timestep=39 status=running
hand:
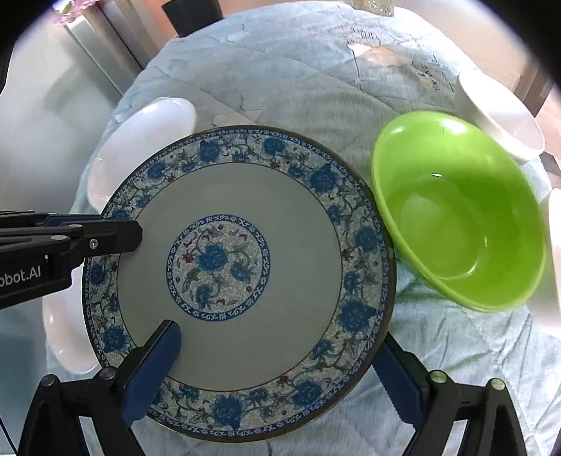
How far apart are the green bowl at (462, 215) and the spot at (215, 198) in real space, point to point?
6.9 in
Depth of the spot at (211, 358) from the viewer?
4.1 in
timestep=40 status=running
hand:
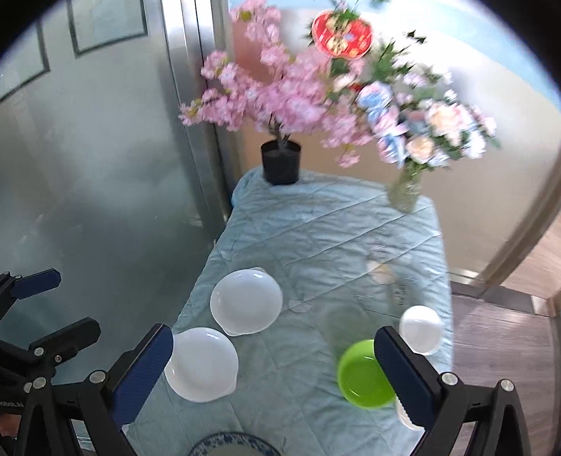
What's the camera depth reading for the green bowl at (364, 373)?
14.0 in
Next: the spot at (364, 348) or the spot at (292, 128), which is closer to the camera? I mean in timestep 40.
The spot at (364, 348)
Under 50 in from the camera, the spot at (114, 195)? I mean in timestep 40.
Yes
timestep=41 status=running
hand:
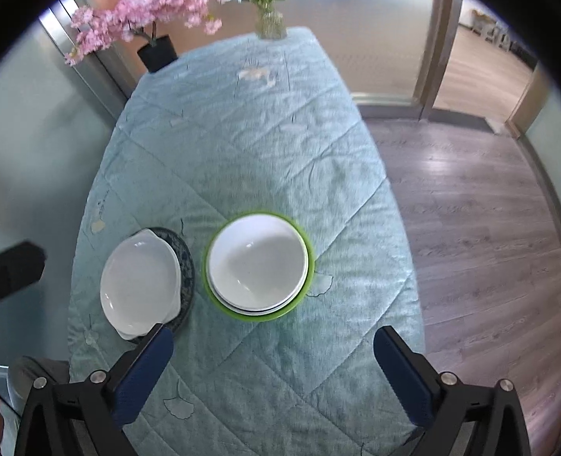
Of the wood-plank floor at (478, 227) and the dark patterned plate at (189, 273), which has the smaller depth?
The dark patterned plate
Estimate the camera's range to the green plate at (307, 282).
9.6 in
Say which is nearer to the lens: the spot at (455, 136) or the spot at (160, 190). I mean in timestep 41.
The spot at (160, 190)
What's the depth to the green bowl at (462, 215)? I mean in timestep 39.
5.6 in
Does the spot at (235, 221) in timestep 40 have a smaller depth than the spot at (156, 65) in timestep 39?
No
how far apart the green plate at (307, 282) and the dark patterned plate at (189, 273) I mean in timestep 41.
6.4 in
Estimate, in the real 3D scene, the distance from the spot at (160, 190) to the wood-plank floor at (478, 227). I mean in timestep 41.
44.2 in
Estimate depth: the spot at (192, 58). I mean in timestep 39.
12.3 in
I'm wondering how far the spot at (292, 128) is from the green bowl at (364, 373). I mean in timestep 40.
22.5 in
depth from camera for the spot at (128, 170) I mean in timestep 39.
8.9 in
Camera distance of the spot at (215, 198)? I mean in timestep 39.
5.6 in
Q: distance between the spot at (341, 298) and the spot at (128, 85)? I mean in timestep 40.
30.1 in
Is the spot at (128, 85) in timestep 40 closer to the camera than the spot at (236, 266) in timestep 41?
No
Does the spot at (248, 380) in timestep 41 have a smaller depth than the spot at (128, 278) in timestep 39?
No
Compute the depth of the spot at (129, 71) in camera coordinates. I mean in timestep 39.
18.6 in
